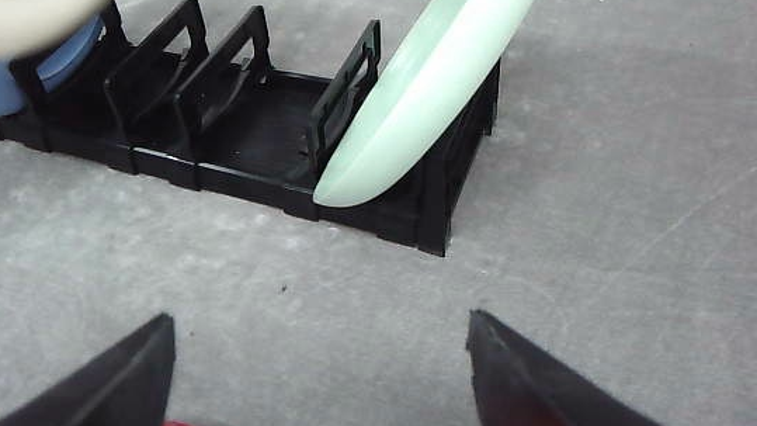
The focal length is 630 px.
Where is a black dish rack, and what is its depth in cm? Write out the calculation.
Position in the image: (200, 118)
Edge pixels: (200, 188), (246, 14)
Size in pixels = sqrt((246 - 200)**2 + (188 - 14)**2) = 180 px
Actual size ~ 11.7 cm
Depth = focal length * actual size / size in pixels = 630 * 11.7 / 180 = 41.0 cm
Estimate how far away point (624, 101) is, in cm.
42.1
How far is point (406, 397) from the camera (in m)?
0.305
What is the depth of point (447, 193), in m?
0.331
